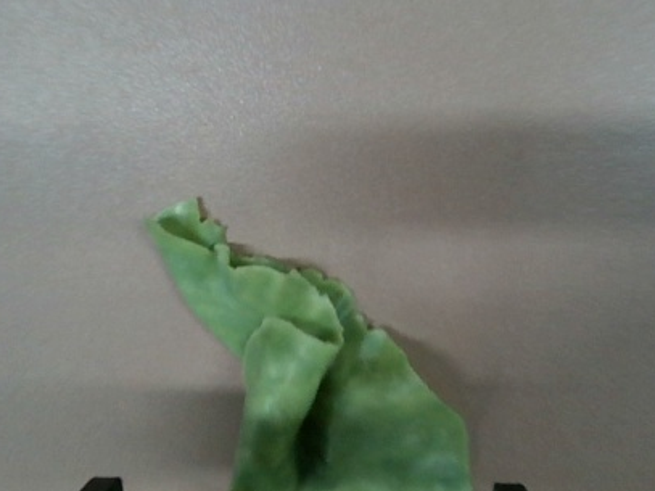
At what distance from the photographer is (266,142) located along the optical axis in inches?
7.30

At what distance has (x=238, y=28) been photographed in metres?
0.180

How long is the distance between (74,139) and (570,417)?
0.176 meters

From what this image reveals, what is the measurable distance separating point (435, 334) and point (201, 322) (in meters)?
0.073

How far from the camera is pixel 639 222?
184 millimetres

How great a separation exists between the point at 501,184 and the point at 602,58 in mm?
45

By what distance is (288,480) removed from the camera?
18.7 cm

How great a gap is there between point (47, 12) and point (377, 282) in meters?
0.123

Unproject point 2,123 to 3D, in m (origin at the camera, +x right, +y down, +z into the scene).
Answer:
(-0.096, -0.036, 0.188)

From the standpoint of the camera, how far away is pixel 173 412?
0.202 meters

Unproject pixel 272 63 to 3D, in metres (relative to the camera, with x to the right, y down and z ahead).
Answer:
(-0.016, -0.052, 0.182)

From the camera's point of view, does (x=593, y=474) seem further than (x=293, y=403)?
Yes

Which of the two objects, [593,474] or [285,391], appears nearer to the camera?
[285,391]

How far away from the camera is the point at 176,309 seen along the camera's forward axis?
0.643 ft

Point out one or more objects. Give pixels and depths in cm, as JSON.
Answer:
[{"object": "wrinkly dark green lettuce leaf", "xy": [321, 440], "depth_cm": 18.9}]

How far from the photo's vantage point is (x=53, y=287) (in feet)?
0.645

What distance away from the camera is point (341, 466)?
189mm
